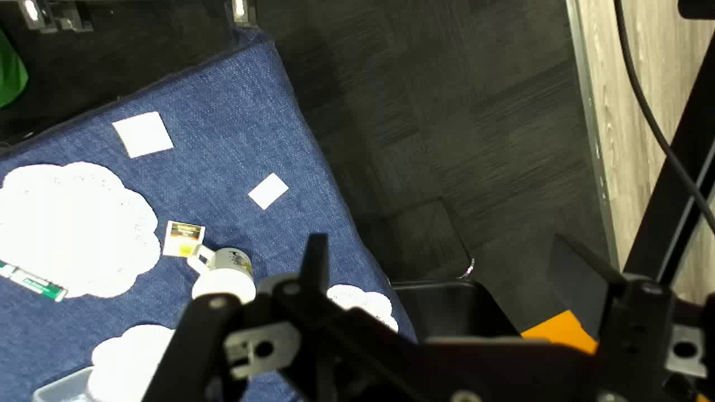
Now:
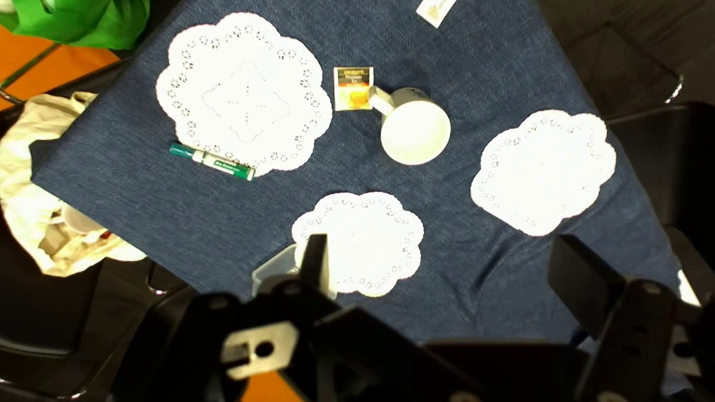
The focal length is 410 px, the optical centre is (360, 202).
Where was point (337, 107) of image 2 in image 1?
[165, 252]
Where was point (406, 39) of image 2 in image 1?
[238, 212]
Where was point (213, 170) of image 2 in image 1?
[20, 285]
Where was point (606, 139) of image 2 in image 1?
[391, 314]
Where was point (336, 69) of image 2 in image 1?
[171, 222]
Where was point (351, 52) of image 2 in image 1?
[187, 212]
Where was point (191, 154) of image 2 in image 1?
[1, 268]
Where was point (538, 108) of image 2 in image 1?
[340, 282]
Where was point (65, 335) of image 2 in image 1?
out of view
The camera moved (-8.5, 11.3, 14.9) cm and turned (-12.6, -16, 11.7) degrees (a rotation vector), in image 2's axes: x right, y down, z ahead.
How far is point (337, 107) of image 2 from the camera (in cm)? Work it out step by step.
Same point in image 1: (165, 252)
Lens distortion: small
With the camera's turn undone = (165, 252) rotated by (12.6, 16, -11.7) degrees = (297, 185)
Parallax in y = 185 - 107 = 78 px
Pixels from centre = 185 - 202 = -17 px
Depth = (focal length * move down - pixels from centre * move ahead) / parallax = (410 * 11.3 - (-17) * 14.9) / 78 = (4633 - (-253.3)) / 78 = 4886.3 / 78 = 62.6 cm
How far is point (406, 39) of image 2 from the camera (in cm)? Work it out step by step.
Same point in image 1: (238, 212)
Lens distortion: small
With the camera's turn undone = (238, 212) rotated by (12.6, 16, -11.7) degrees = (350, 135)
Parallax in y = 135 - 39 = 96 px
Pixels from centre = 135 - 202 = -67 px
Depth = (focal length * move down - pixels from centre * move ahead) / parallax = (410 * 11.3 - (-67) * 14.9) / 96 = (4633 - (-998.3)) / 96 = 5631.3 / 96 = 58.7 cm
